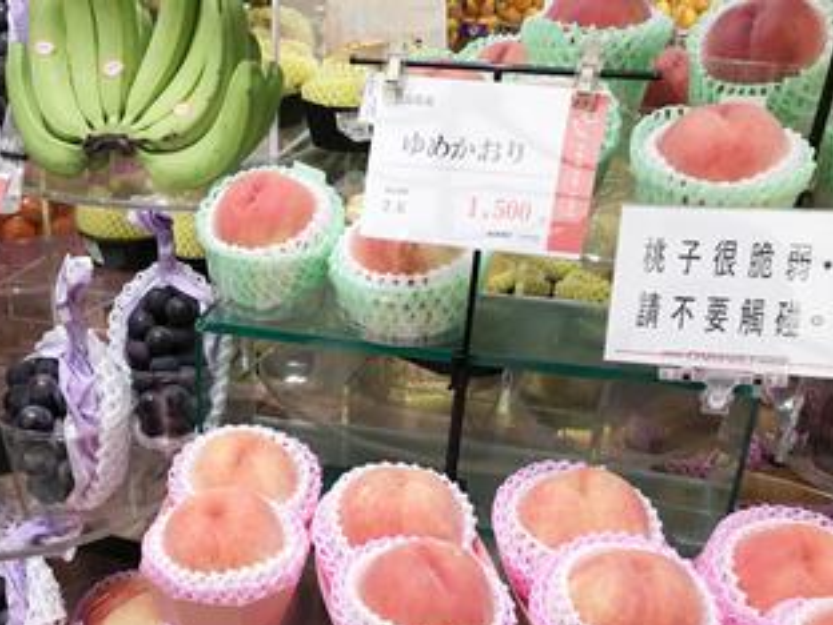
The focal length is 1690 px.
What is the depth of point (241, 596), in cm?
106.2
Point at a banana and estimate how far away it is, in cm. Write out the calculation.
Location: (36, 124)
Edge pixels: (6, 49), (65, 174)
Size in pixels = sqrt((65 - 6)^2 + (174 - 49)^2) = 138 px
Actual size ≈ 10.4 cm
Distance from the camera = focal length * actual size / size in pixels = 1690 * 10.4 / 138 = 127.4 cm
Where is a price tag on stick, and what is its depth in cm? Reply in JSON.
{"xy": [735, 289], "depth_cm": 98.0}
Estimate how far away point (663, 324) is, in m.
0.993
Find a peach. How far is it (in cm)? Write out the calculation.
Location: (724, 142)
Edge pixels: (658, 145), (788, 140)
Size in pixels = sqrt((788 - 658)^2 + (145 - 140)^2) = 130 px
Actual size ≈ 8.0 cm
Distance from the camera = focal length * actual size / size in pixels = 1690 * 8.0 / 130 = 104.0 cm
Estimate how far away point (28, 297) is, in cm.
159.5
